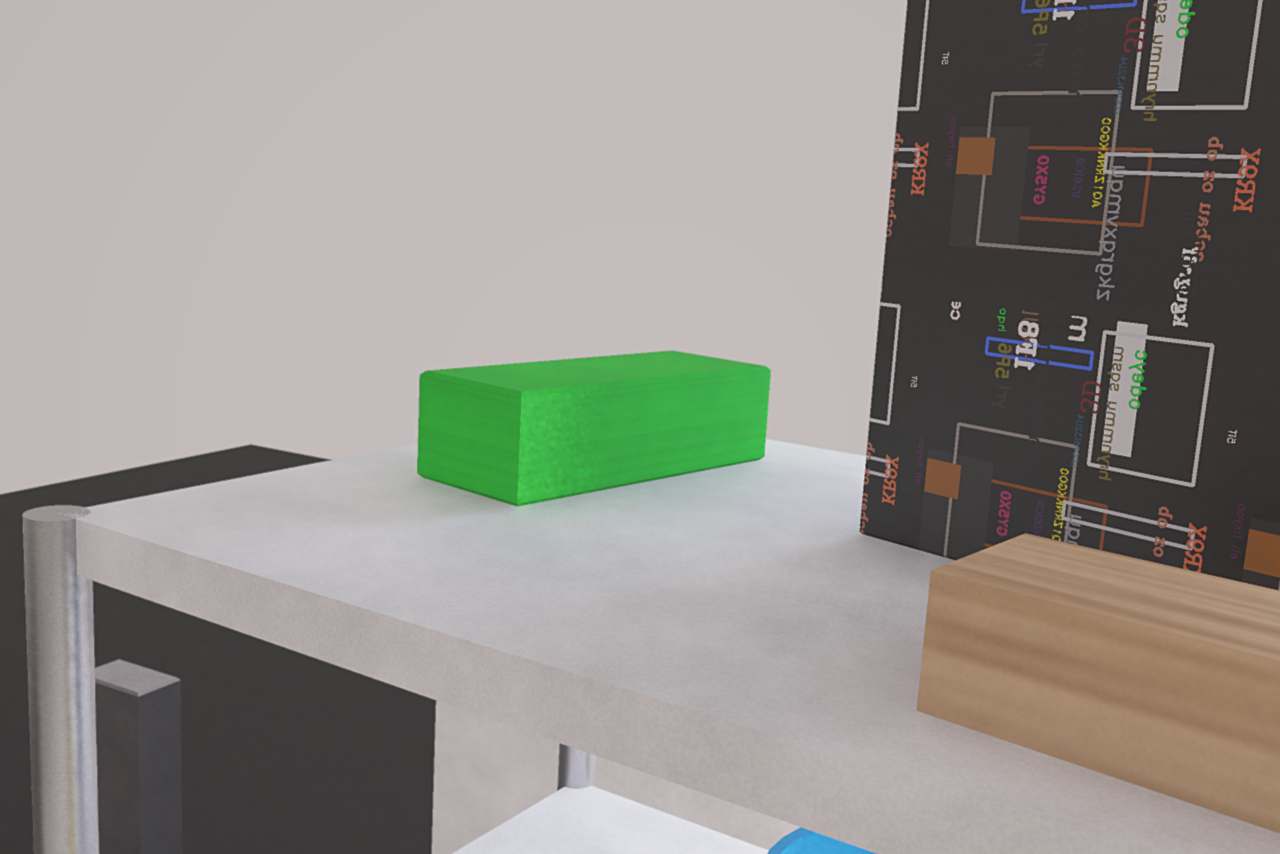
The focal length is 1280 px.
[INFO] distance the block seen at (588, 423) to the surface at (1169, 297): 6.1 in.
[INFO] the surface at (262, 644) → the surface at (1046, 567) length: 151.0 in.
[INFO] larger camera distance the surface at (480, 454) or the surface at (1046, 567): The surface at (480, 454).
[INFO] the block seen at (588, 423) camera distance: 14.0 in.
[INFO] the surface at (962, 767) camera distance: 7.8 in.
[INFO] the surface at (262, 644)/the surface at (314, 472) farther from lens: The surface at (262, 644).
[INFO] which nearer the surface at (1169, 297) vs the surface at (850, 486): The surface at (1169, 297).
